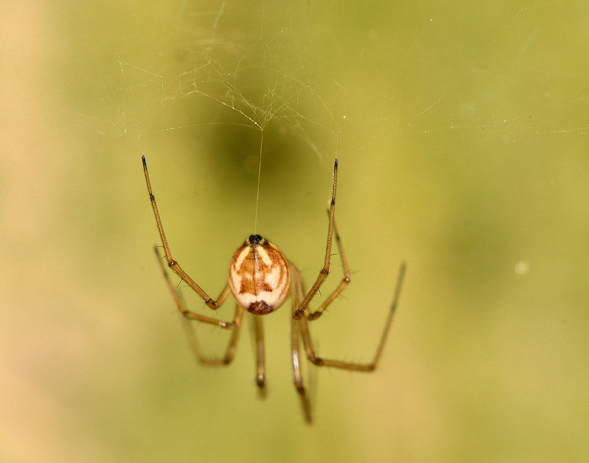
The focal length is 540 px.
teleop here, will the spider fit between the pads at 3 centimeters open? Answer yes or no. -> yes
